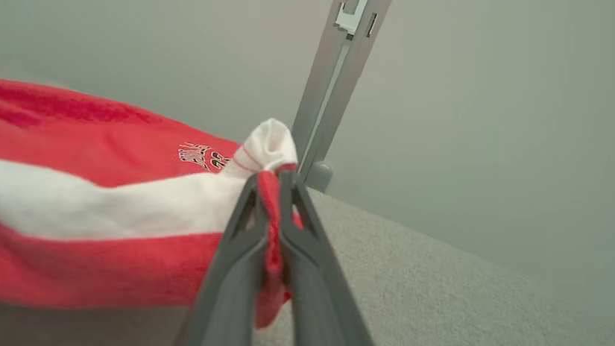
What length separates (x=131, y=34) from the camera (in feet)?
2.07

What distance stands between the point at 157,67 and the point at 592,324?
69.2 centimetres

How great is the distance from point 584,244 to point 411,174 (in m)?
0.29

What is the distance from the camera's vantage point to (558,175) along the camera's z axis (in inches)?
23.48

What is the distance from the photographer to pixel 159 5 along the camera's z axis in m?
0.59

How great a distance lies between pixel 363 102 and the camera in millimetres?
610

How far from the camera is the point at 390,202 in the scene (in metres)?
0.69

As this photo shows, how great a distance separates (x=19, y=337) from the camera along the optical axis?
168mm

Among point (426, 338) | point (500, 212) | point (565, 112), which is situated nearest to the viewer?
point (426, 338)

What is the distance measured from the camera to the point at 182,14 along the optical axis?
59.5 cm

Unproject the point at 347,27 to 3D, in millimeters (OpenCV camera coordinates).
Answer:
(61, -221, 558)

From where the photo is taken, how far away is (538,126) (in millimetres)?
568

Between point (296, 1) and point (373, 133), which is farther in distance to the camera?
point (373, 133)

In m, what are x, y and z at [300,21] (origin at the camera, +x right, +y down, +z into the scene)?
(-0.010, -0.237, 0.565)

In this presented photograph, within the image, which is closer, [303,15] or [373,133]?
[303,15]

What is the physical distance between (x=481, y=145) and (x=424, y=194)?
12.3 cm

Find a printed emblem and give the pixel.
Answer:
(200,156)

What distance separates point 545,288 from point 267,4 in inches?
19.88
